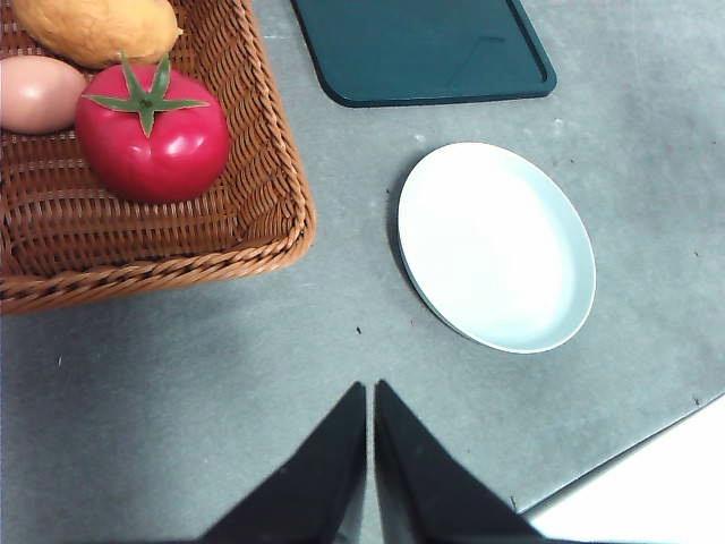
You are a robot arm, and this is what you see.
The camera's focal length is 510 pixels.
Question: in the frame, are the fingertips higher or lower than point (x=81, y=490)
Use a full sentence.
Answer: The fingertips are higher in the frame.

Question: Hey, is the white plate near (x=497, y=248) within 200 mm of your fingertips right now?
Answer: nope

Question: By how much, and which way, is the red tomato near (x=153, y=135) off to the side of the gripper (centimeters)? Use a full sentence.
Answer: Laterally, the red tomato near (x=153, y=135) lies away from the gripper tips by 11.8 cm left.

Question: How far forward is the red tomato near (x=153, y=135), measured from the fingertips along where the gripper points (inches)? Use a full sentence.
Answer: The remaining forward travel before the fingers are even with the red tomato near (x=153, y=135) is 7.1 in.

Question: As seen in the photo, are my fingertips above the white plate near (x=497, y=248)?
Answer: Nope.

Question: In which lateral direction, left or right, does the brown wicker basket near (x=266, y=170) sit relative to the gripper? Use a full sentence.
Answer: The side of the gripper that the brown wicker basket near (x=266, y=170) is on is the left.

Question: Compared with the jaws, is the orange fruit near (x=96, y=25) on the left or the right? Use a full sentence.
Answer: With the gripper as reference, the orange fruit near (x=96, y=25) sits to the left.

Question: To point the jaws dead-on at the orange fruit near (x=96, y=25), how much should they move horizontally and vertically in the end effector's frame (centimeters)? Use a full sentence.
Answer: The sideways and vertical offset from the gripper's axis to the orange fruit near (x=96, y=25) is 16.6 cm left and 10.2 cm up.

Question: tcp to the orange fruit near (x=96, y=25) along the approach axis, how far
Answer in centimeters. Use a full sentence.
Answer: Ignoring sideways offset, the orange fruit near (x=96, y=25) is ahead of the fingertips along the gripper's axis by 23.8 cm.

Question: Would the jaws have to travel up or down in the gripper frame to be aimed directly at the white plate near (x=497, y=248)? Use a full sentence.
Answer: For pointing at the white plate near (x=497, y=248), the required vertical shift in the gripper frame is down.

